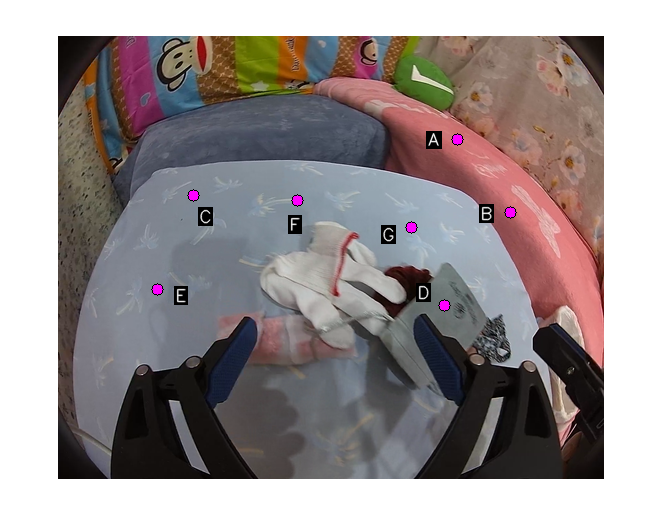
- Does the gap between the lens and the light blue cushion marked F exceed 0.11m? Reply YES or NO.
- YES.
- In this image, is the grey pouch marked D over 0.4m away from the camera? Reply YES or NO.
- NO.
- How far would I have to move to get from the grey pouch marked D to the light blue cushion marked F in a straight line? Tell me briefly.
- That's roughly 0.202m.
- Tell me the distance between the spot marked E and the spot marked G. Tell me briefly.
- approx 0.309m
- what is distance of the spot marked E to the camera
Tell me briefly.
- It's about 0.153m away.
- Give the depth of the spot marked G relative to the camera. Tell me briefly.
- Estimated at 0.262m.
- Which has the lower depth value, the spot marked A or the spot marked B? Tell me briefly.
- Going with the spot marked B.
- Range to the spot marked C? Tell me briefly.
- Around 0.233m.
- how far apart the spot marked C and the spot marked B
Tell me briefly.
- Best guess: 0.592m.
